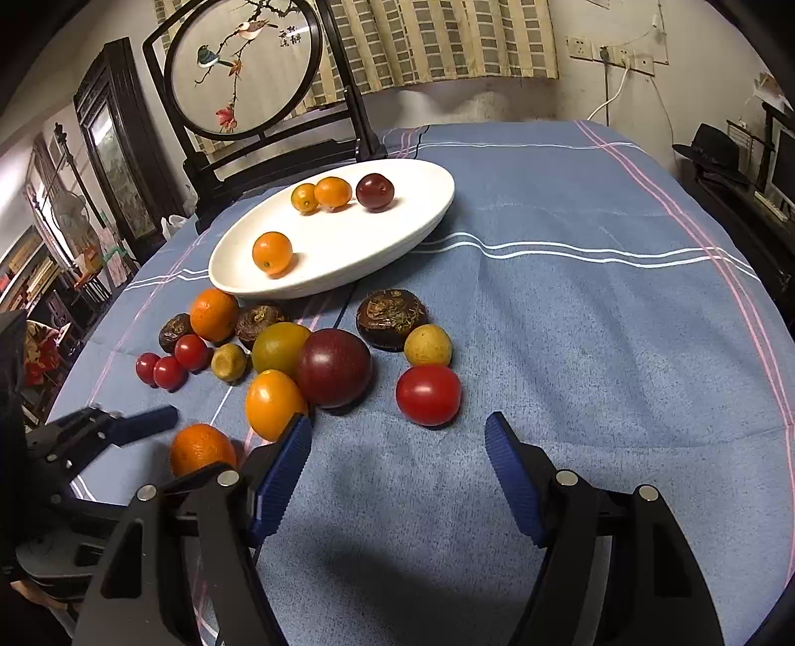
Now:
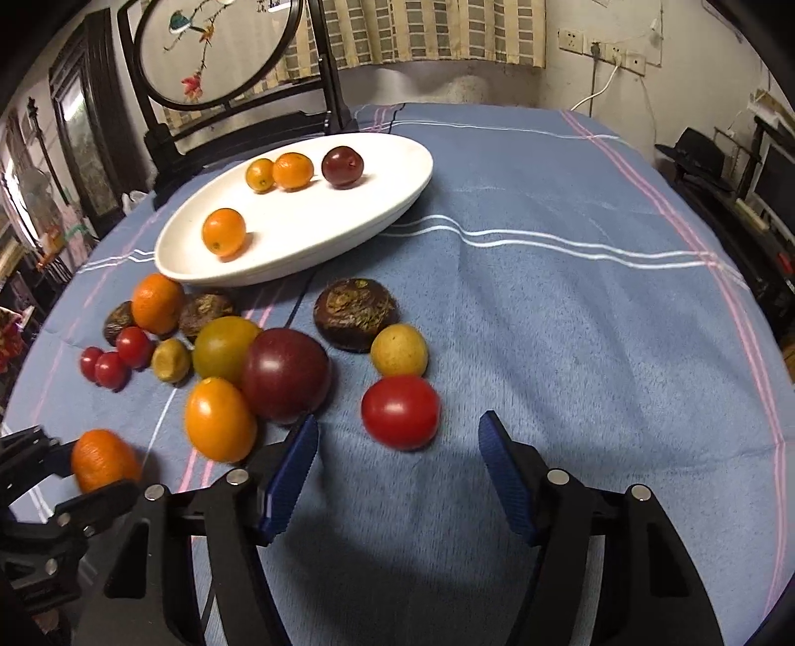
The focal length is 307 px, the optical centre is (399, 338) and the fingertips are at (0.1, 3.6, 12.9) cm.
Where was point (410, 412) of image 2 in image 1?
[436, 394]
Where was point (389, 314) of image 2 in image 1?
[420, 318]
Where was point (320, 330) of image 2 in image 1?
[362, 333]
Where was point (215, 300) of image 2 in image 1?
[269, 310]
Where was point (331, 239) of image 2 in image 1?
[369, 257]
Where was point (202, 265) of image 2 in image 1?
[255, 281]
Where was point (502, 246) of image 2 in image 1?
[518, 256]
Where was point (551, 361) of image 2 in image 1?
[560, 353]
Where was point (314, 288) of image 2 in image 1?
[356, 300]
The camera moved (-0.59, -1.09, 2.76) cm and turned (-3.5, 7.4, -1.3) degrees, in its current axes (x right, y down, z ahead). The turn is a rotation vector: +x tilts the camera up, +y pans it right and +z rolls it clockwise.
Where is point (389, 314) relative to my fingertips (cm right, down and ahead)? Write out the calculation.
Same point in image 1: (420, 318)
Lens distortion: small
Corrected for the turn = (420, 318) rotated by (3.5, -7.4, 1.3) degrees = (381, 299)
Parallax in y = 299 - 314 = -15 px
Pixels from centre = 299 - 338 = -39 px
Depth = (focal length · move down - pixels from centre · move ahead) / parallax = (307 · (-1.09) - (-39) · 2.76) / (-15) = (-334.63 - (-107.64)) / (-15) = -226.99 / (-15) = 15.1 cm
Right of the camera = (x - centre x) · depth / focal length = (389 - 399) · 15.1 / 307 = -0.5 cm
Down from the camera = (y - centre y) · depth / focal length = (314 - 338) · 15.1 / 307 = -1.2 cm
From the fingertips = (right, down, depth) - fingertips = (-0.5, -1.2, 15.1) - (0.1, 3.6, 12.9) = (-0.6, -4.8, 2.2) cm
Between the fingers? no
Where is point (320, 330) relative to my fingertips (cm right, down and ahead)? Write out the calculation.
Same point in image 1: (362, 333)
Lens distortion: small
Corrected for the turn = (362, 333) rotated by (3.5, -7.4, 1.3) degrees = (321, 313)
Parallax in y = 313 - 330 = -17 px
Pixels from centre = 313 - 338 = -25 px
Depth = (focal length · move down - pixels from centre · move ahead) / parallax = (307 · (-1.09) - (-25) · 2.76) / (-17) = (-334.63 - (-69)) / (-17) = -265.63 / (-17) = 15.6 cm
Right of the camera = (x - centre x) · depth / focal length = (320 - 399) · 15.6 / 307 = -4.0 cm
Down from the camera = (y - centre y) · depth / focal length = (330 - 338) · 15.6 / 307 = -0.4 cm
From the fingertips = (right, down, depth) - fingertips = (-4.0, -0.4, 15.6) - (0.1, 3.6, 12.9) = (-4.1, -4.0, 2.7) cm
Between the fingers? no
